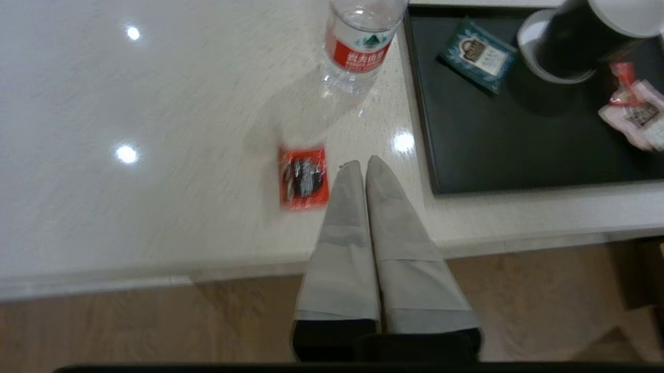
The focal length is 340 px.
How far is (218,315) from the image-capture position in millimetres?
1081

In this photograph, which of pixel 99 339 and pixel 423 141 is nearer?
pixel 423 141

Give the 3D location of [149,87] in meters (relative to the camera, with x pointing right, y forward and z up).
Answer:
(-0.201, 0.370, 0.114)

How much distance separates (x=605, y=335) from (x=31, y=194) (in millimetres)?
1605

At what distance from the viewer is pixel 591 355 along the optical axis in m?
1.161

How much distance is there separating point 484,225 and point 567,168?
0.133 m

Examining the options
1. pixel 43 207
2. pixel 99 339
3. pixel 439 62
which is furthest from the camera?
pixel 99 339

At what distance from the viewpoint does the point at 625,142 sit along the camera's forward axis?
0.418 metres

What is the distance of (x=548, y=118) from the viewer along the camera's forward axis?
0.417 m

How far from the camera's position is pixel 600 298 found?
120.0cm

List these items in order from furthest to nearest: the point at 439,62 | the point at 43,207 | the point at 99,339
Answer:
the point at 99,339 > the point at 439,62 > the point at 43,207

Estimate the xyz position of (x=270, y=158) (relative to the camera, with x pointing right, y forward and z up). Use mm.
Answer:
(-67, 365, 35)

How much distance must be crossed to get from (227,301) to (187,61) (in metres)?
0.884

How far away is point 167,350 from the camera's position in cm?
105.2

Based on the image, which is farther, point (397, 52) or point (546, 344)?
point (546, 344)

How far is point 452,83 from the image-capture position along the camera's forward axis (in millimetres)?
416

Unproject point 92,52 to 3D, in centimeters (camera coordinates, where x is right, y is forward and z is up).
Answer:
(-26.6, 37.3, 15.5)

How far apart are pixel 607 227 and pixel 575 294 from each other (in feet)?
3.376

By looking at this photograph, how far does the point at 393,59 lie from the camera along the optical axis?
0.419 m

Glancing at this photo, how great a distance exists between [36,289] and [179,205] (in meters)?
0.140

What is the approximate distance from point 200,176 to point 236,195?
42mm

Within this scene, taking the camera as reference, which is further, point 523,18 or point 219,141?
point 523,18

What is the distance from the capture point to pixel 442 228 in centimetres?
36.9
